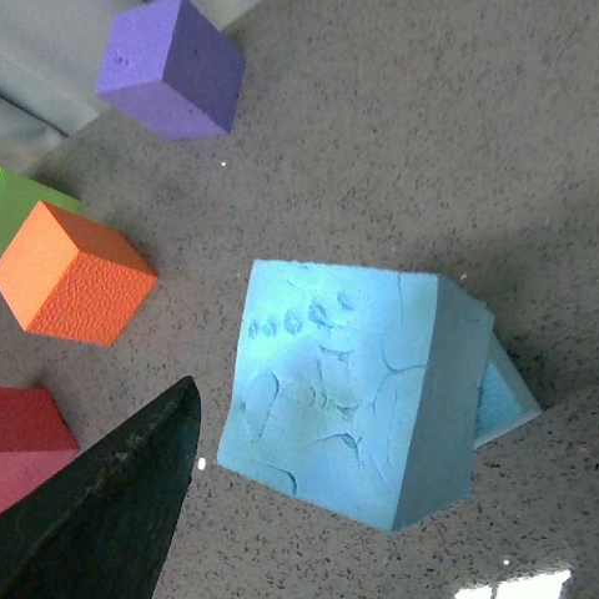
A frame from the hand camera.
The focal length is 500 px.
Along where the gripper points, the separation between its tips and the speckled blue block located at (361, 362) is 2.2 cm.
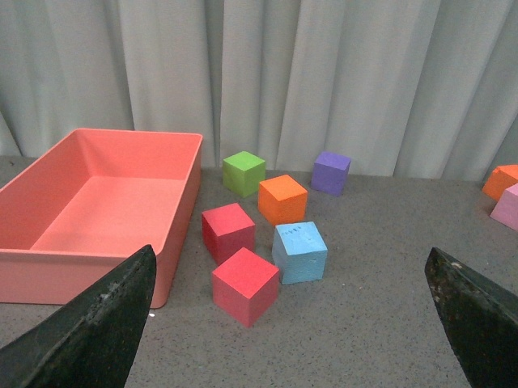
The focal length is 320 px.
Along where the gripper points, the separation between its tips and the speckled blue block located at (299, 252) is 25.1 cm.
